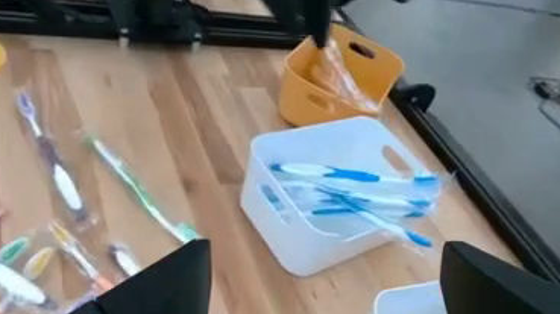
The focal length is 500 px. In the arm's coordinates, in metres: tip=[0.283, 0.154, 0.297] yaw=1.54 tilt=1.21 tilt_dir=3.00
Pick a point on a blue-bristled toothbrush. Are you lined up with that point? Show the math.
Blue-bristled toothbrush: pixel (62, 179)
Spot straight below the gripper: below the picture
Gap right in the picture ≈ -0.151 m
Gap up in the picture ≈ 0.289 m
Picture right, in the arm's axes = (cos(yaw), sin(yaw)) = (cos(1.54), sin(1.54)) = (0.031, 1.000)
Picture up, in the arm's axes = (-sin(yaw), cos(yaw)) = (-1.000, 0.031)
Move = gap right * picture right + gap up * picture up = -0.151 * (0.031, 1.000) + 0.289 * (-1.000, 0.031) = (-0.294, -0.142) m
Goal = tip + move = (0.283, 0.154) + (-0.294, -0.142) = (-0.011, 0.012) m
Length of the move = sqrt((-0.294)^2 + (-0.142)^2) = 0.326 m
Lined up (within 0.02 m)? 0.326 >= 0.02, so no
